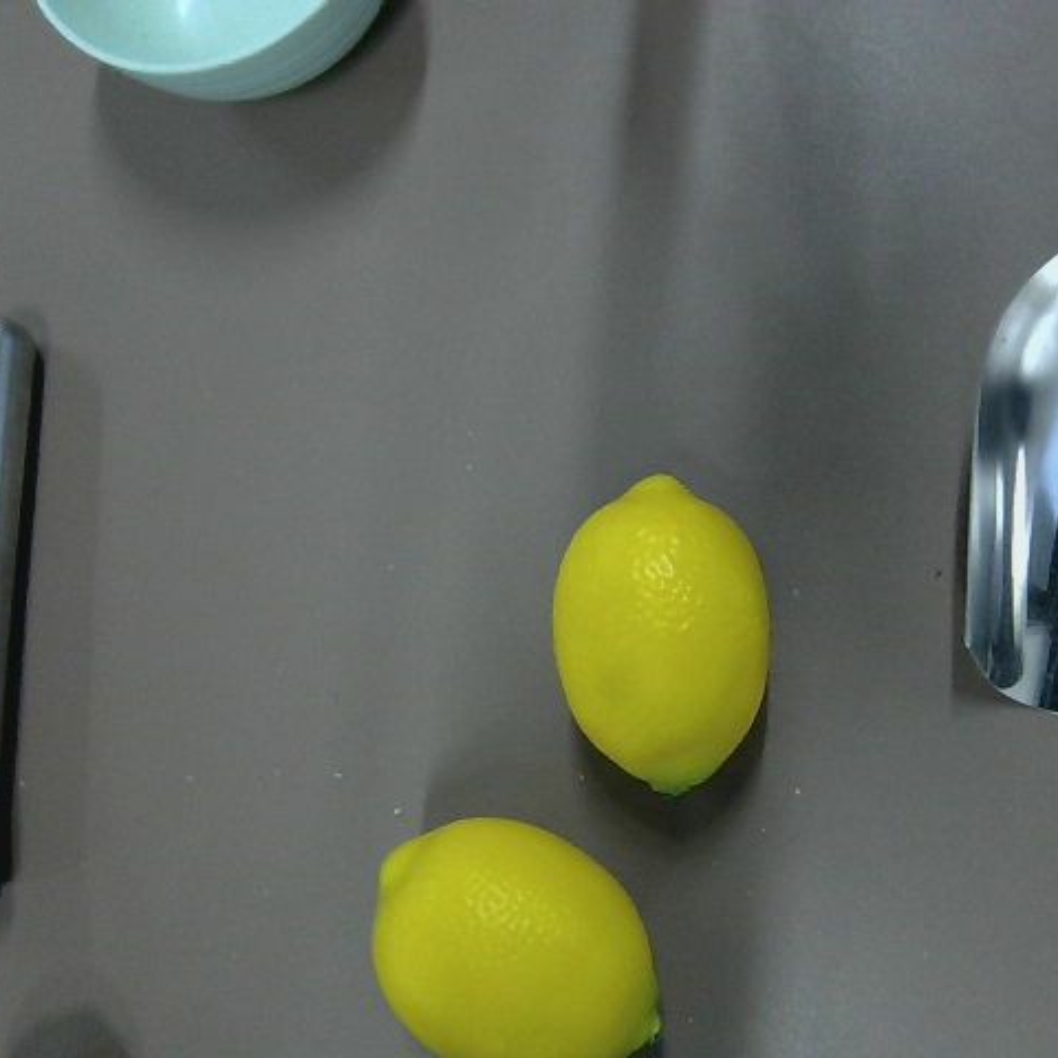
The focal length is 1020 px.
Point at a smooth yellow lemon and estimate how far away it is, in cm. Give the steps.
Pixel: (512, 948)
Edge pixels: (373, 937), (646, 937)
Apparent span = 646 - 373 = 273 px
True span ~ 7.8 cm
Distance = focal length * true span / apparent span = 1020 * 7.8 / 273 = 29.1 cm
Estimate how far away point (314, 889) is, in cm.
34.7
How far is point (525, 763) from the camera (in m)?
0.342
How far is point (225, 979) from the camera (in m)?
0.347
